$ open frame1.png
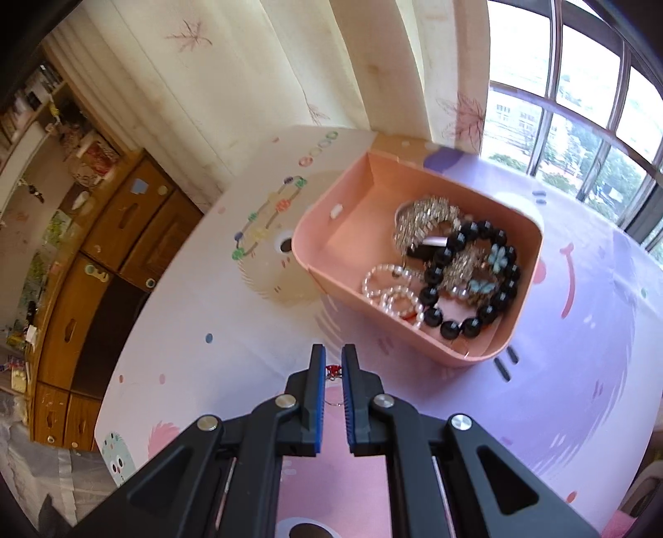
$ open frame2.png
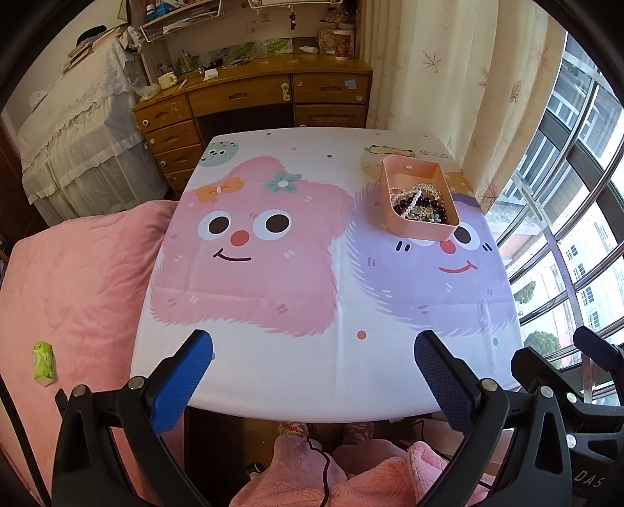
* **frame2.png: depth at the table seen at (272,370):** 0.294 metres
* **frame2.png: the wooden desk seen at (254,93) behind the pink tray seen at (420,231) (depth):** 0.480 metres
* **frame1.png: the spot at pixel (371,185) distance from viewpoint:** 0.245 metres
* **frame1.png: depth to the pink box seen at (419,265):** 0.193 metres
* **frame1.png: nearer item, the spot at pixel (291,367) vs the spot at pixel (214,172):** the spot at pixel (291,367)
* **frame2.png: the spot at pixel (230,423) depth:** 0.799 metres
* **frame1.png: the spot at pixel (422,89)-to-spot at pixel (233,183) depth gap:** 0.139 metres
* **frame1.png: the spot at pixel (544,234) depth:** 0.182 metres
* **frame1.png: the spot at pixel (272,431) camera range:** 0.060 metres
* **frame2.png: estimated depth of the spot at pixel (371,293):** 0.342 metres
